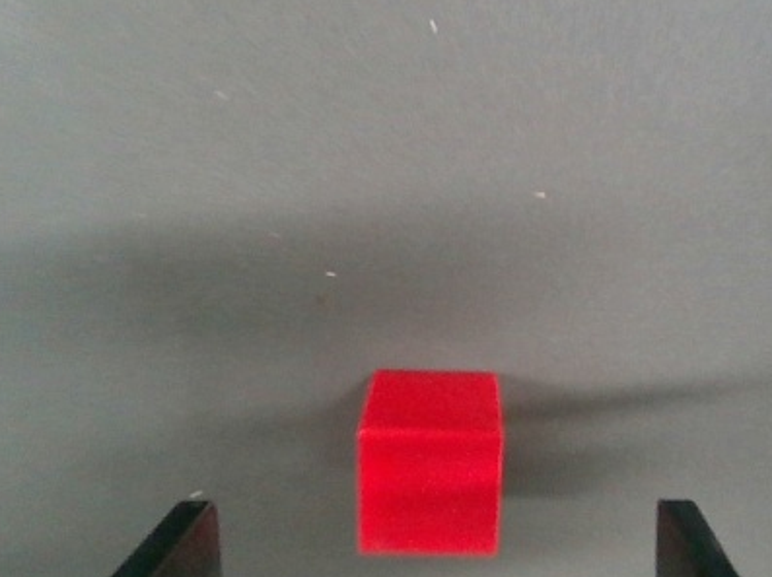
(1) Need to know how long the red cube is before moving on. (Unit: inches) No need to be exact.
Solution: Best guess, 2 inches.
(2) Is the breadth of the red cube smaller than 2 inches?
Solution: Yes.
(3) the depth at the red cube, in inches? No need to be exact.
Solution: The red cube sits about 7 inches away.
